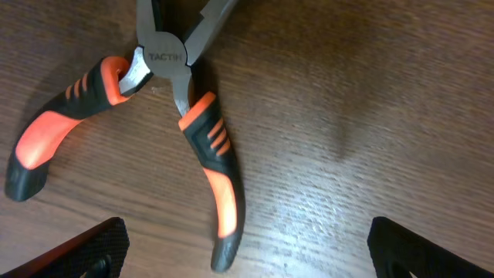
Looking at this frame, how far are the fingertips from the pliers? Roughly is fine. Answer: 7 cm
